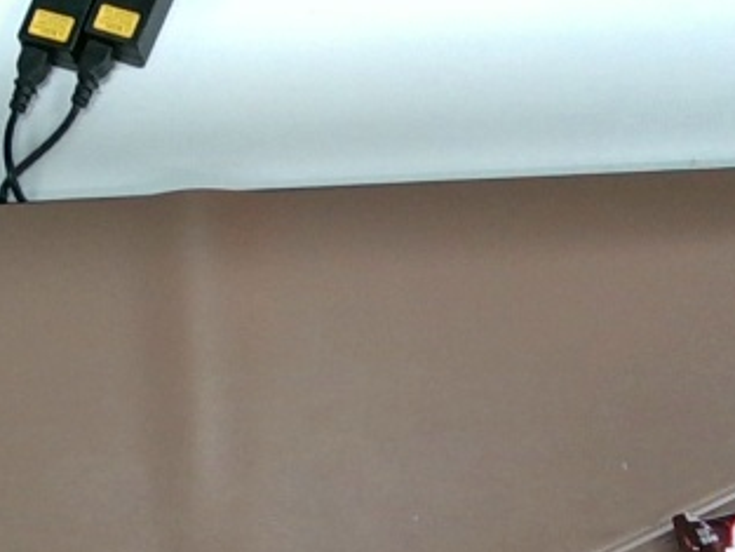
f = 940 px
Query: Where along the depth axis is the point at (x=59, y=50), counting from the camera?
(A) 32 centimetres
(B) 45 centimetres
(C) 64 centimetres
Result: (C)
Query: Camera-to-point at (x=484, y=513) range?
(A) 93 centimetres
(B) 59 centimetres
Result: (B)
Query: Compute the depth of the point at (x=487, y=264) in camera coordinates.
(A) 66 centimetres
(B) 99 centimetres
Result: (A)
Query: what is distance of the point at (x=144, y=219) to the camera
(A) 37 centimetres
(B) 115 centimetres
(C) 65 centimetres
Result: (C)
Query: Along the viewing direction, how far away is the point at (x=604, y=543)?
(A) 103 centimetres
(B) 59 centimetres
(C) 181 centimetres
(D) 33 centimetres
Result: (B)
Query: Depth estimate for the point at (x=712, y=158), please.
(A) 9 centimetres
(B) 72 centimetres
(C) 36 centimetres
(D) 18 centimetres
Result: (B)
